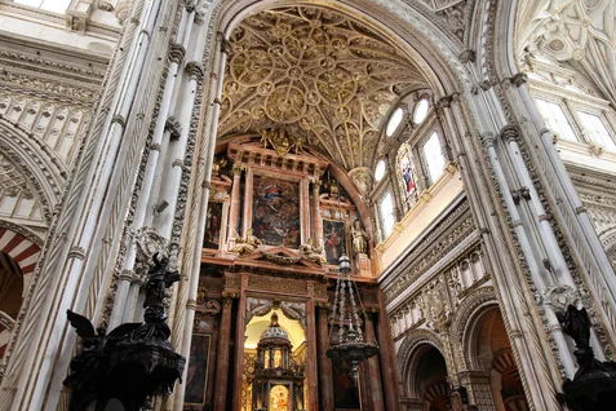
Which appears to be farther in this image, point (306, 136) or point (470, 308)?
point (306, 136)

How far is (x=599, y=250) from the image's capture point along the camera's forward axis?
766 cm

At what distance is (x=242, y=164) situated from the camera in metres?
16.0

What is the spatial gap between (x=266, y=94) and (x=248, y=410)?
10.2 meters

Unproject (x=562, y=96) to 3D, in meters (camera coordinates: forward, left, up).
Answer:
(14.53, -8.22, 3.51)

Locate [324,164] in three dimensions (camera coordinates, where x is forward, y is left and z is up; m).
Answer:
(17.15, -0.64, 1.56)

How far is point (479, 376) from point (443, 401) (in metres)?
4.10

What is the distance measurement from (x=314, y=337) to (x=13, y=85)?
9.46 m

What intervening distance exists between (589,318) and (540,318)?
69cm

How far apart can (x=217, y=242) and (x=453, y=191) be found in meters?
7.46

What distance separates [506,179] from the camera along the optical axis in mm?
8891

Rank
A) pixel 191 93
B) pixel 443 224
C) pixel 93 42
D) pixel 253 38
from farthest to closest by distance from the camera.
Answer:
pixel 253 38 > pixel 443 224 > pixel 93 42 > pixel 191 93

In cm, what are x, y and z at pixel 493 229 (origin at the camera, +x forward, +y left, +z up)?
(863, -363, -47)

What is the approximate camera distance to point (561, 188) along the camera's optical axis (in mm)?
8442

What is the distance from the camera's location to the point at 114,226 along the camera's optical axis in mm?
5175

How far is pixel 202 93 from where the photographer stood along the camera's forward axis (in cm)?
790

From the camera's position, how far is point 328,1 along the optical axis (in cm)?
1167

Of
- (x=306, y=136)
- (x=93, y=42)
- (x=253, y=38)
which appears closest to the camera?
(x=93, y=42)

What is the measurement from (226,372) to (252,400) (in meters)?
0.99

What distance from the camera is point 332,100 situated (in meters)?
15.8

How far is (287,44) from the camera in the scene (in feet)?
45.6

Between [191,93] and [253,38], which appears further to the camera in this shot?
[253,38]

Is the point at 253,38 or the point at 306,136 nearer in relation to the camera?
the point at 253,38
